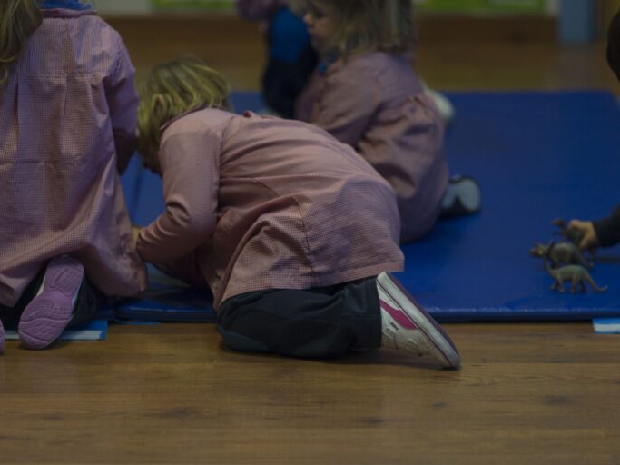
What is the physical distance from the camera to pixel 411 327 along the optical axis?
390 cm

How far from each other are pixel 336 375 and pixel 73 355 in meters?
0.51

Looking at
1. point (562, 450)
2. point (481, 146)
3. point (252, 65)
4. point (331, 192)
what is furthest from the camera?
point (252, 65)

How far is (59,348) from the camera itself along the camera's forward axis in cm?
418

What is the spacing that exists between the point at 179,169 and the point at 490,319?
2.25 feet

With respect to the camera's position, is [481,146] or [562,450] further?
[481,146]

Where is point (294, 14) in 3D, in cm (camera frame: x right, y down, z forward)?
(-4, -58, 596)

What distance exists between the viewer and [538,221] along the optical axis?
5.23 meters

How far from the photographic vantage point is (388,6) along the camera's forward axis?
5.14 meters

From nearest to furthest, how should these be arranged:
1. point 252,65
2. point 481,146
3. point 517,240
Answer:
point 517,240
point 481,146
point 252,65

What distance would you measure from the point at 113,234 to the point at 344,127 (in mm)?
864

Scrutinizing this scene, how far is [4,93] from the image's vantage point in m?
4.06

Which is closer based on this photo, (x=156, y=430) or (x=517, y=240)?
(x=156, y=430)

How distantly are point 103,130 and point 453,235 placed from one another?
1209mm

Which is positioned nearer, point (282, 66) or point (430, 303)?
point (430, 303)

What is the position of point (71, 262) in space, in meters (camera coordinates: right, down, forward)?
(-0.45, 0.06, 4.25)

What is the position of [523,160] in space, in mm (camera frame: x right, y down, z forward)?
(571, -193, 6046)

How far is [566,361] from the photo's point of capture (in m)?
4.05

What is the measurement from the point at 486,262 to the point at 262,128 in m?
0.71

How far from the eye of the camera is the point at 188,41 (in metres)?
9.21

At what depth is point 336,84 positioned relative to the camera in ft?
16.7

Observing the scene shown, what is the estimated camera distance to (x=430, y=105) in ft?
17.0

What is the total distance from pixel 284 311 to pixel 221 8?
530cm
